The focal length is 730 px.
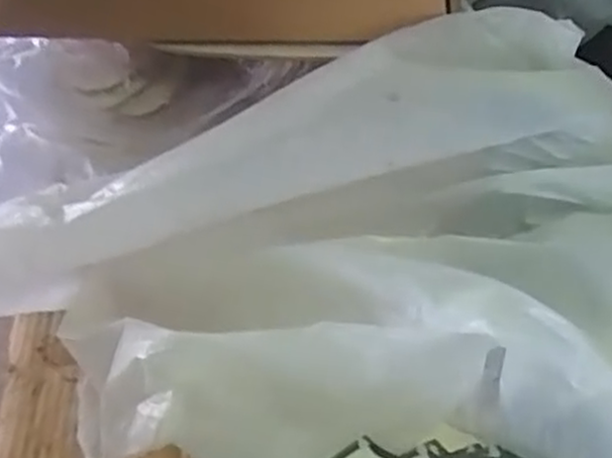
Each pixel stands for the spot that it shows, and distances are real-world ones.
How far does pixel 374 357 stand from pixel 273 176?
11.6 centimetres

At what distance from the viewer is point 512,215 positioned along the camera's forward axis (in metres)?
0.38

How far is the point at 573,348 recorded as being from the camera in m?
0.30

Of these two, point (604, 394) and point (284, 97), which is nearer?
point (604, 394)

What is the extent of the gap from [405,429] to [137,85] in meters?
0.34

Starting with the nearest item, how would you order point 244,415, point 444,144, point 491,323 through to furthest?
point 491,323 < point 244,415 < point 444,144

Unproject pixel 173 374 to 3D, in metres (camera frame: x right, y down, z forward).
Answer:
(-0.052, 0.060, 0.318)

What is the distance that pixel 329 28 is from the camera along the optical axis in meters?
0.46

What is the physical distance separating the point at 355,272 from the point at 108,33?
0.28m

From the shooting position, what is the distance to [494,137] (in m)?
0.40

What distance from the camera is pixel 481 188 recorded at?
15.36 inches

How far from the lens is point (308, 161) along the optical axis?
1.276 feet

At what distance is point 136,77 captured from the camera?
0.57m

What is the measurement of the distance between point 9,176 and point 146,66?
0.12m

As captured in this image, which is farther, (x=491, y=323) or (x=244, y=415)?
(x=244, y=415)

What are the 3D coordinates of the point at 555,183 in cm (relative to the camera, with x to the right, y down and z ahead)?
(13.6, -2.5, 38.4)

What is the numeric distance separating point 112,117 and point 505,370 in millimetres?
340

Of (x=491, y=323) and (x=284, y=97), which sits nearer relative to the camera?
(x=491, y=323)

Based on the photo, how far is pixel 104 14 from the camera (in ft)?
1.65

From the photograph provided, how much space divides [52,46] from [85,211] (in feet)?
0.76

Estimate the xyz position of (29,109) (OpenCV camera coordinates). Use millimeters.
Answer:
(-188, -84, 550)

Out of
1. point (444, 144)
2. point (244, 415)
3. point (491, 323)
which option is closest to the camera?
point (491, 323)

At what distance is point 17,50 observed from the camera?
558mm
